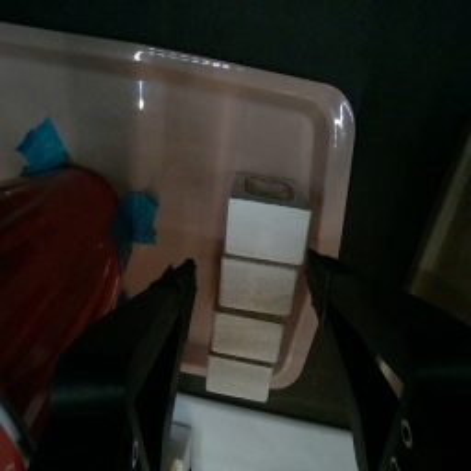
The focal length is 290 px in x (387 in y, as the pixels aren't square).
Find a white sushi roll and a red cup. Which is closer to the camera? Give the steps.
White sushi roll: at (258, 295), depth ≈ 14.2 cm
Red cup: at (56, 276), depth ≈ 10.8 cm
Compare the depths: 10.8 < 14.2
Closer to the camera: red cup
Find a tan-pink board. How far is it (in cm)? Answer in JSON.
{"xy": [221, 129], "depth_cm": 15.3}
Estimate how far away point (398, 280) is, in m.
0.17
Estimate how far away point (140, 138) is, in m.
0.16
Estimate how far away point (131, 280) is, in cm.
18.7
